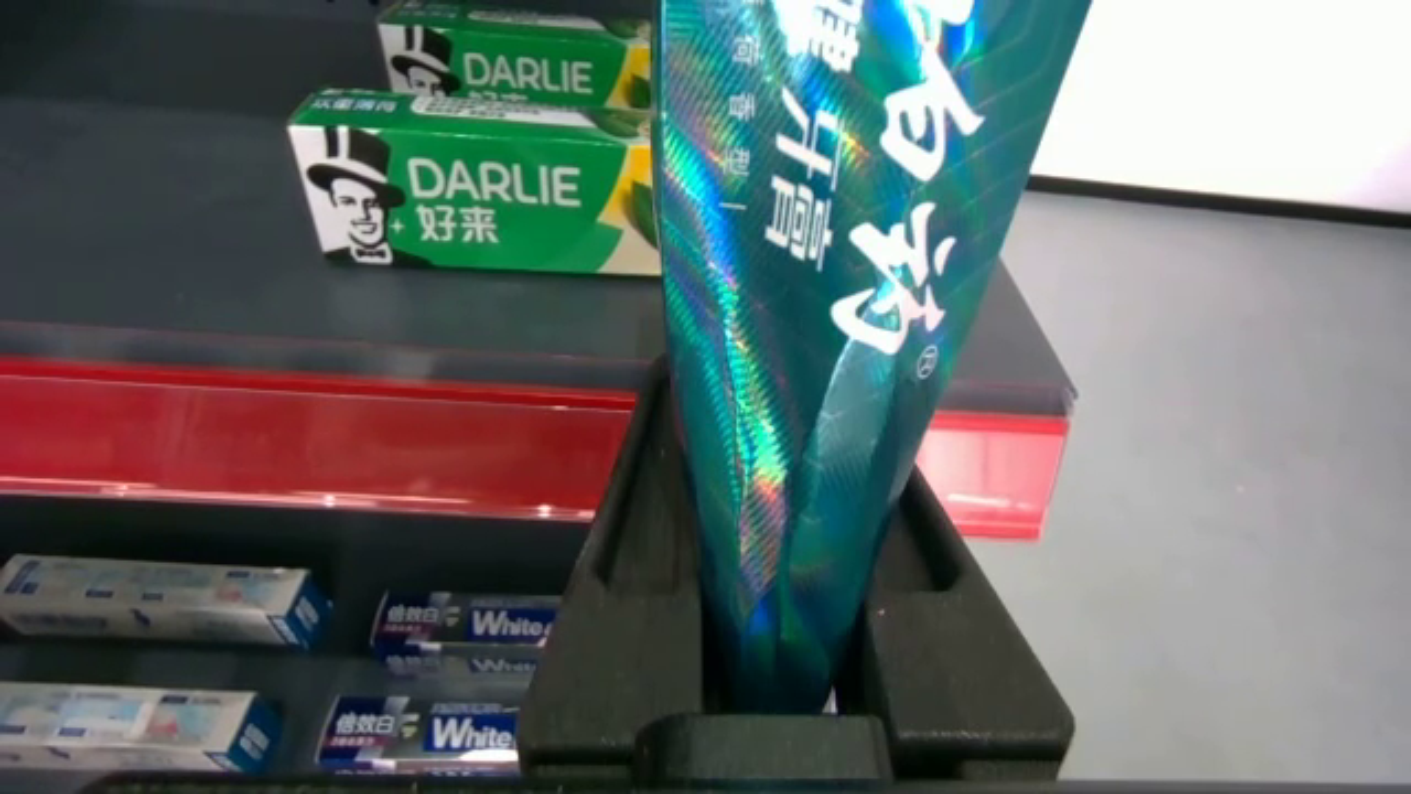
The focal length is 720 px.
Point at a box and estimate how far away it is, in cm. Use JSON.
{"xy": [71, 596], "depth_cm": 56.9}
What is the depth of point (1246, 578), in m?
1.173
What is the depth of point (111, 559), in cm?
62.8
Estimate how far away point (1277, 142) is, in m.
2.064
